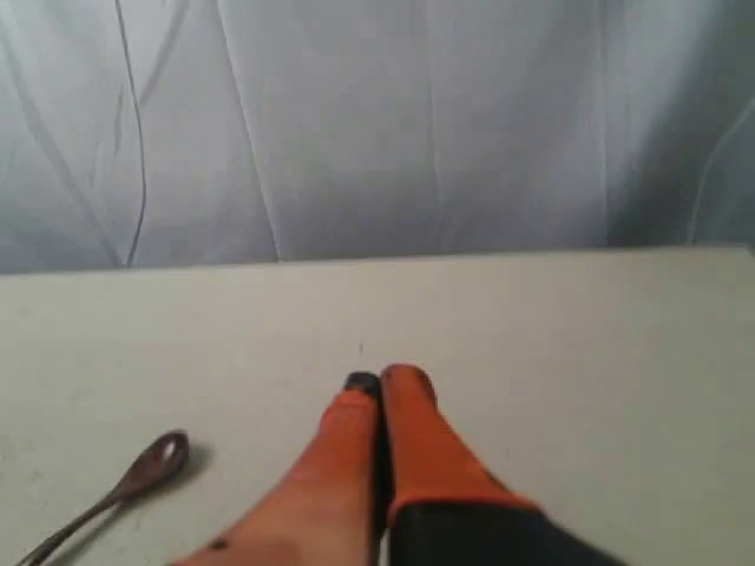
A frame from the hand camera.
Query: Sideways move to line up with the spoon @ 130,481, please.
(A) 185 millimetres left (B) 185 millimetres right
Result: (A)
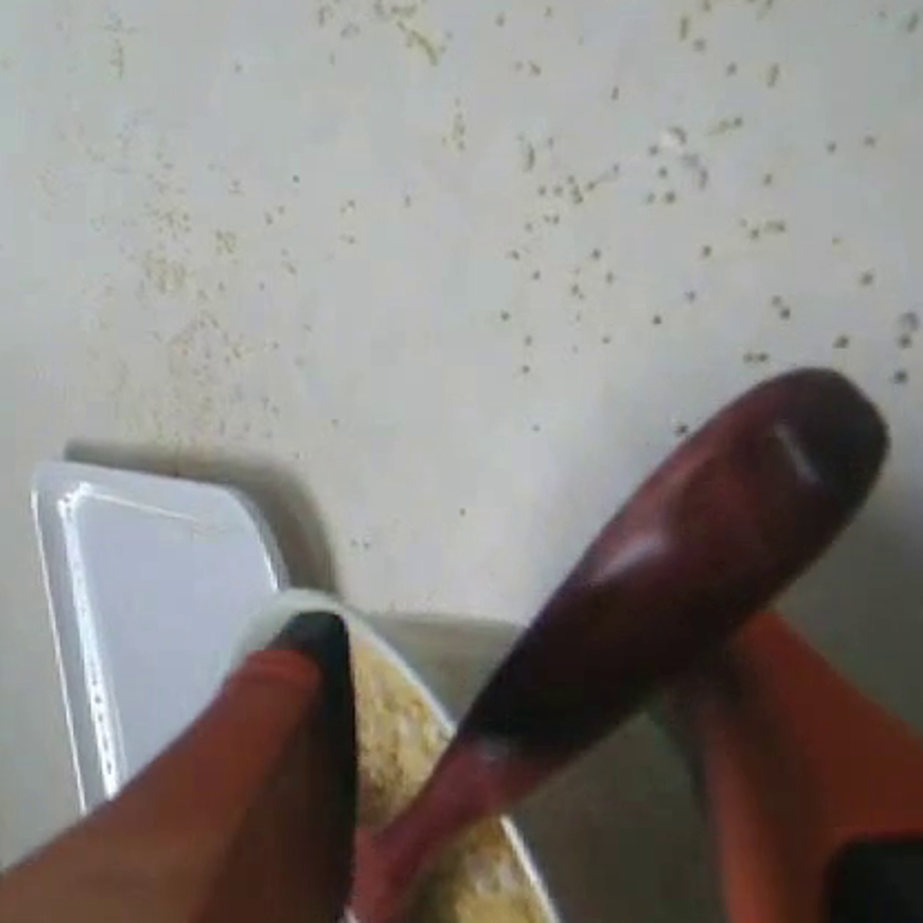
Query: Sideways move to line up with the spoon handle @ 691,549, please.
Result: 13 millimetres right
